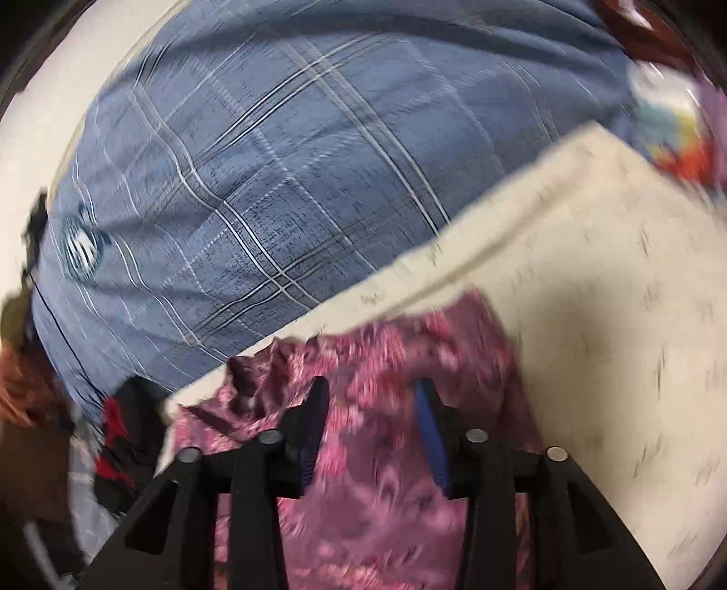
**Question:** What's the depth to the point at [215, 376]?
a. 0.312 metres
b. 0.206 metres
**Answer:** a

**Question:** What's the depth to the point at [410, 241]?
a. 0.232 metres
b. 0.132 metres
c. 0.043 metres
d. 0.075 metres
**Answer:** a

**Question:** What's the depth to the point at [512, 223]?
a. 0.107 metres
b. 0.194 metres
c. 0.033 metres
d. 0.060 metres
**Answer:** b

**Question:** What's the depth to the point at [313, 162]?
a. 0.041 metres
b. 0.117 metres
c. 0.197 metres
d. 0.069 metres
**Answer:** c

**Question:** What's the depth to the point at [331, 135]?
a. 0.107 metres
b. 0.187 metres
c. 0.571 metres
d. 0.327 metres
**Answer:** b

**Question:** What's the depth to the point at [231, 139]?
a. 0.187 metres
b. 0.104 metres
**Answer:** a

